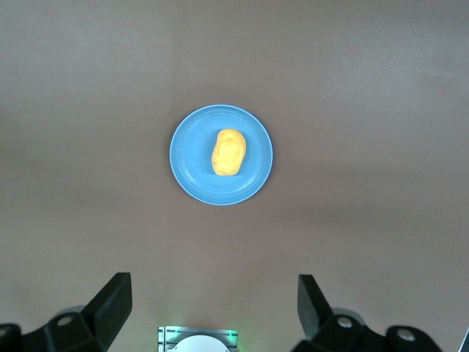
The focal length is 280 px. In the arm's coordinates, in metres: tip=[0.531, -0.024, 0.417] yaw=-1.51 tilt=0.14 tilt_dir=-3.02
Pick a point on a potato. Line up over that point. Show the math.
Potato: pixel (229, 153)
Spot straight below the gripper: (226, 158)
Offset right in the image ≈ 0.005 m
Offset up in the image ≈ 0.010 m
Image right, in the arm's axes = (cos(yaw), sin(yaw)) = (cos(-1.51), sin(-1.51)) = (0.061, -0.998)
Image up, in the arm's axes = (-sin(yaw), cos(yaw)) = (0.998, 0.061)
Move = offset right × image right + offset up × image up = 0.005 × (0.061, -0.998) + 0.010 × (0.998, 0.061) = (0.010, -0.004) m
Goal = tip + move = (0.531, -0.024) + (0.010, -0.004) = (0.541, -0.028) m
Length of the move = √(0.010² + (-0.004)²) = 0.011 m
Lined up before moving (within 0.02 m)? 0.011 < 0.02, so yes
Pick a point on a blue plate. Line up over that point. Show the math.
Blue plate: pixel (194, 138)
Spot straight below the gripper: (226, 158)
Offset right in the image ≈ -0.062 m
Offset up in the image ≈ 0.030 m
Image right, in the arm's axes = (cos(yaw), sin(yaw)) = (cos(-1.51), sin(-1.51)) = (0.061, -0.998)
Image up, in the arm's axes = (-sin(yaw), cos(yaw)) = (0.998, 0.061)
Move = offset right × image right + offset up × image up = -0.062 × (0.061, -0.998) + 0.030 × (0.998, 0.061) = (0.026, 0.064) m
Goal = tip + move = (0.531, -0.024) + (0.026, 0.064) = (0.557, 0.040) m
Length of the move = √(0.026² + 0.064²) = 0.069 m
Lined up before moving (within 0.02 m)? 0.069 ≥ 0.02, so no
